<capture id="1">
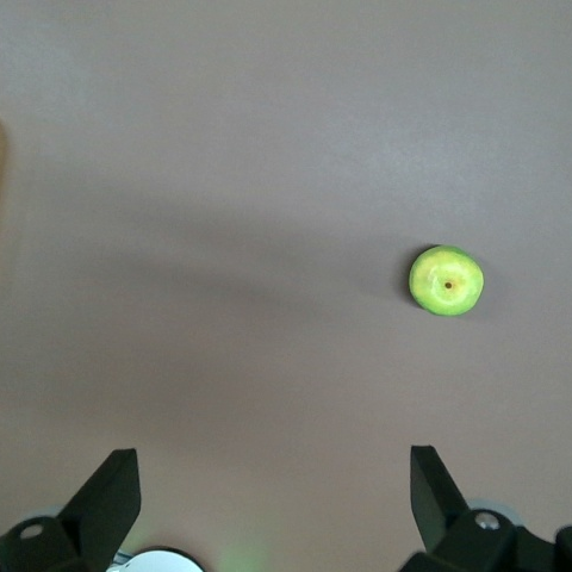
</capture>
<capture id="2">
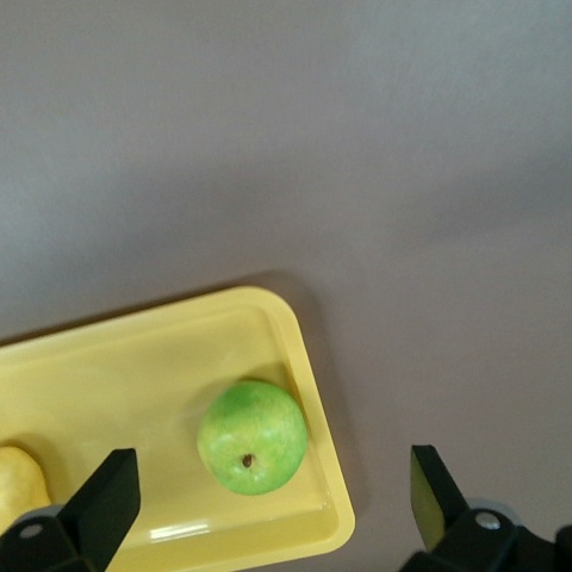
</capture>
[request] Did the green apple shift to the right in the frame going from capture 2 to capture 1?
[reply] Yes.
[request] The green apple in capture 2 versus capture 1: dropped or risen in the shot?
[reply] Dropped.
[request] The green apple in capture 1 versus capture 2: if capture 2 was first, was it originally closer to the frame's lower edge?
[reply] Yes.
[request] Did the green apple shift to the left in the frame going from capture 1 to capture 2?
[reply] Yes.
